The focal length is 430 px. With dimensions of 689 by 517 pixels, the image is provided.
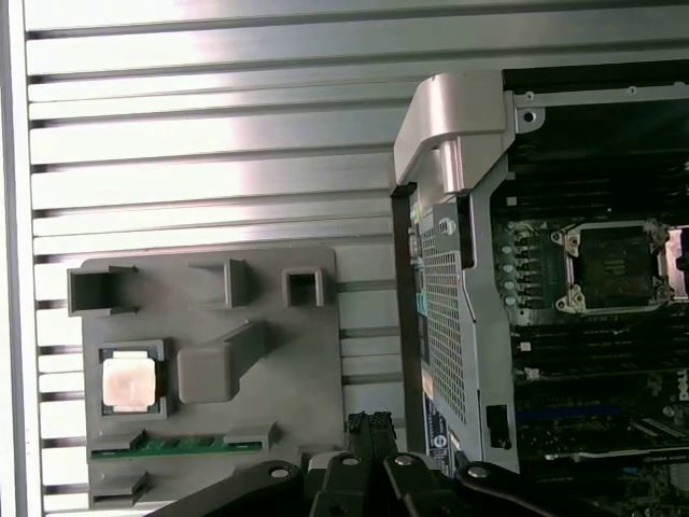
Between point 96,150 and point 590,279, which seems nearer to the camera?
point 590,279

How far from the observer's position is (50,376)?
0.37 m

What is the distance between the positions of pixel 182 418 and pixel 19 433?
0.14m

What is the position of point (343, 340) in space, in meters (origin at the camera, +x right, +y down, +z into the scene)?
(0.001, 0.067, 0.367)

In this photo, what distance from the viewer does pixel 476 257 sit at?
214 millimetres

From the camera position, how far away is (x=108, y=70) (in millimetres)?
375

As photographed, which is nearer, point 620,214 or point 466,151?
point 466,151

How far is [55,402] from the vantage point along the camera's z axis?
36.6cm

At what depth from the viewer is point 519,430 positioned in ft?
1.03

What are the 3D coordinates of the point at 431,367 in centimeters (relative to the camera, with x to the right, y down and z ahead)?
(6.4, 7.6, 31.0)

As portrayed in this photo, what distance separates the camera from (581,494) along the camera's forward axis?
0.34 metres

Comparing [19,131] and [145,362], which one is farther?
[19,131]

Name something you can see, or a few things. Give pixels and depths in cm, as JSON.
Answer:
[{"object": "green memory strip", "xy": [177, 444], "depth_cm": 34.6}, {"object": "grey fixture", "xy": [300, 354], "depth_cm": 36.1}, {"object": "cpu", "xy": [129, 382], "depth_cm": 34.4}, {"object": "dark metal-framed socket", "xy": [614, 264], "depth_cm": 34.7}]

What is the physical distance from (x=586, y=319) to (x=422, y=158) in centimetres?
21.3

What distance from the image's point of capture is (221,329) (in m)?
0.36

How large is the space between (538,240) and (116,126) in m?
0.37

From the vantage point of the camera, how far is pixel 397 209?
1.155 feet

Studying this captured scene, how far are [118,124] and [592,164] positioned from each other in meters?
0.41
